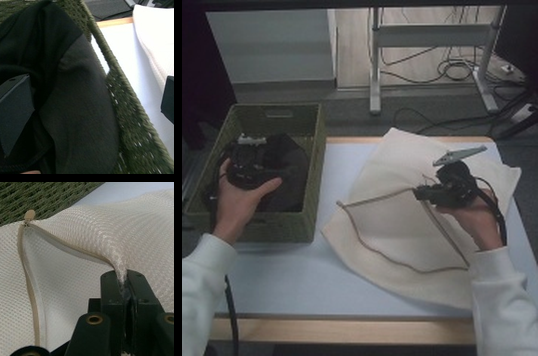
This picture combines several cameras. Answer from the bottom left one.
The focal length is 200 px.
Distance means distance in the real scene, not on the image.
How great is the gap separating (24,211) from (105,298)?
0.265 meters

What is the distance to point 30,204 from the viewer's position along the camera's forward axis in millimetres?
308

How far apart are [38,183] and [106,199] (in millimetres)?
119

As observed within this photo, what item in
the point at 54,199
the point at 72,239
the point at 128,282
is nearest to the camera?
the point at 128,282

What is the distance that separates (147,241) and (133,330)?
0.364 ft

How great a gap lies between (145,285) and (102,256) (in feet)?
0.175

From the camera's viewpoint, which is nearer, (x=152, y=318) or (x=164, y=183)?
(x=152, y=318)

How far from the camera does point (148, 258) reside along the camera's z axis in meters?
0.165

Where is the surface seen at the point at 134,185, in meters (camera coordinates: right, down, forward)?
(0.086, -0.151, 0.364)

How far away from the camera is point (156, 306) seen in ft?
0.251

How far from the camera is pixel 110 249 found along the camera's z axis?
0.134 m

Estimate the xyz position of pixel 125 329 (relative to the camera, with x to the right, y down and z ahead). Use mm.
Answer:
(17, 26, 85)

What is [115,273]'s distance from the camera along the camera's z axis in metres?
0.118

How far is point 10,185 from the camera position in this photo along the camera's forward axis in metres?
0.275

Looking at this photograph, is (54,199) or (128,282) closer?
(128,282)

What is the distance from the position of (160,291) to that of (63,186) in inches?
9.42

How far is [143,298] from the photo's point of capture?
0.263 ft

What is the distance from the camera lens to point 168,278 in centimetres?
16.4

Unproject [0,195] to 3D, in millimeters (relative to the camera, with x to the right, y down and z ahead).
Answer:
(-112, -96, 276)

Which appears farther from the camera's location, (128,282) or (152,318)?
(128,282)

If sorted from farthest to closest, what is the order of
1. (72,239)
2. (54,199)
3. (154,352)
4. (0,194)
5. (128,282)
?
(54,199) > (0,194) > (72,239) > (128,282) > (154,352)

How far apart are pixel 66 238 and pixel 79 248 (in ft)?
0.056

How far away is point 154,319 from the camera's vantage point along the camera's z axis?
0.234 ft
